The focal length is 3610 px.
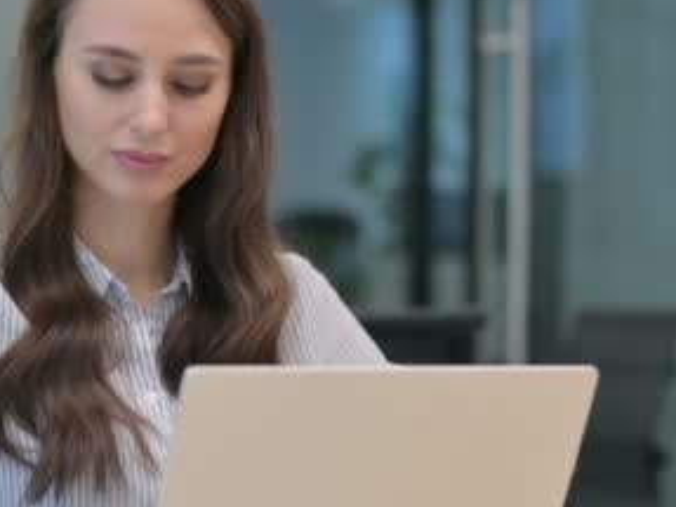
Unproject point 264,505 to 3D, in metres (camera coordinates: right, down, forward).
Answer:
(-0.05, 0.18, 2.52)

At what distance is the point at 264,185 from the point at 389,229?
5278 mm

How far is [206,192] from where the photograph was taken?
355cm

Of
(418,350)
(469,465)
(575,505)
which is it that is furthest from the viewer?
(575,505)

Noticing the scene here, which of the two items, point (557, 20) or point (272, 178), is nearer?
point (272, 178)

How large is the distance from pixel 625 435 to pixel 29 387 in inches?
201

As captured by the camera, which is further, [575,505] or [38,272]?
[575,505]

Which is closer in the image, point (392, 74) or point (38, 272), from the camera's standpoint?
point (38, 272)

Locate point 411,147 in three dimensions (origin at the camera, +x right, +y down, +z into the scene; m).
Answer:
(0.18, -0.26, 8.88)

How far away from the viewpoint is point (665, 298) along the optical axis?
9081 millimetres

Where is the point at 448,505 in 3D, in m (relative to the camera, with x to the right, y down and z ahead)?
(0.08, 0.18, 2.63)

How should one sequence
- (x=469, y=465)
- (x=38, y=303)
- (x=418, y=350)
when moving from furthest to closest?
(x=418, y=350)
(x=38, y=303)
(x=469, y=465)

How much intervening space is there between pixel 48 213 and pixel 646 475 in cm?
460

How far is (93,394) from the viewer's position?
3305mm

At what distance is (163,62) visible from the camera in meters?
3.29

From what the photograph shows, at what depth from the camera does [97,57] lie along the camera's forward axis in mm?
3298

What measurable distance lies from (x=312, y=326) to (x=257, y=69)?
31 cm

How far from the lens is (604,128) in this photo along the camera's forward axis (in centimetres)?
897

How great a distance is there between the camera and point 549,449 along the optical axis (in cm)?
269

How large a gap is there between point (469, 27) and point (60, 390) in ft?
18.4

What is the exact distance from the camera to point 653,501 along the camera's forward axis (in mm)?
7816

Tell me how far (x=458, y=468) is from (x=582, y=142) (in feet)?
20.9

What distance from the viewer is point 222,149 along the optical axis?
11.5 ft
